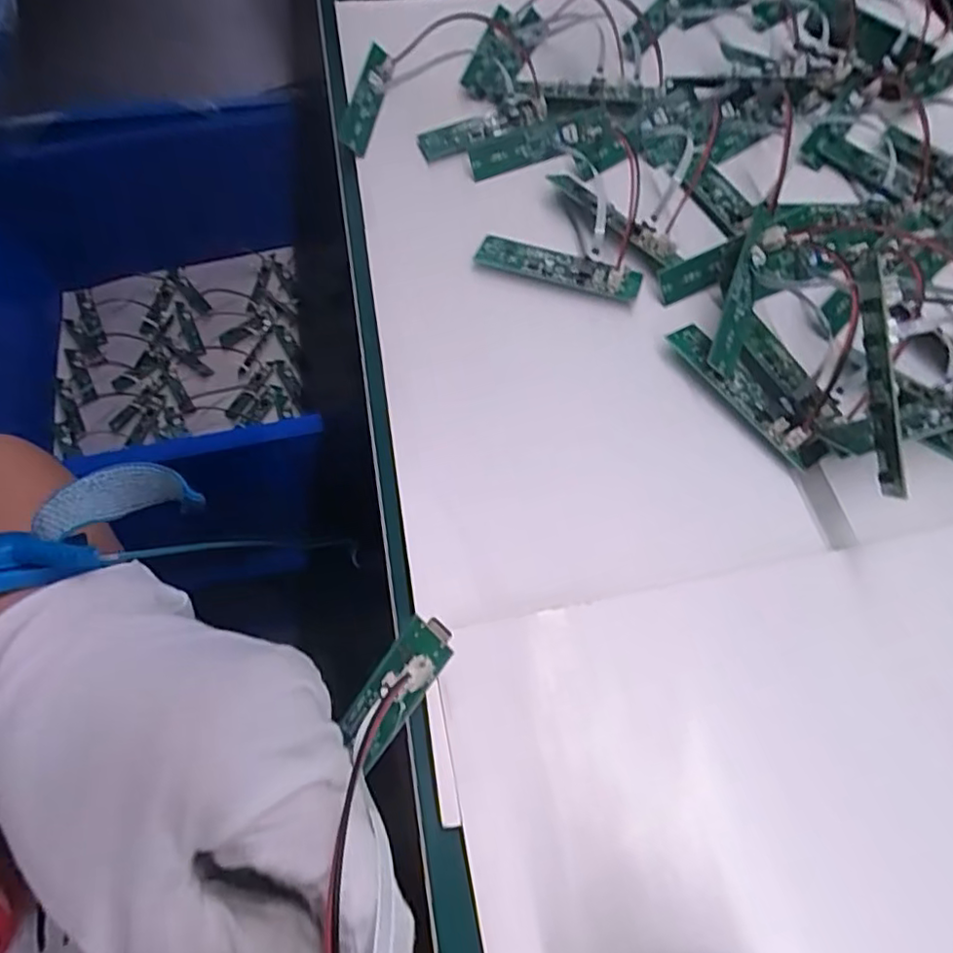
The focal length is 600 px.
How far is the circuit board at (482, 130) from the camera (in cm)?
34.3
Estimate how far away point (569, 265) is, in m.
0.297
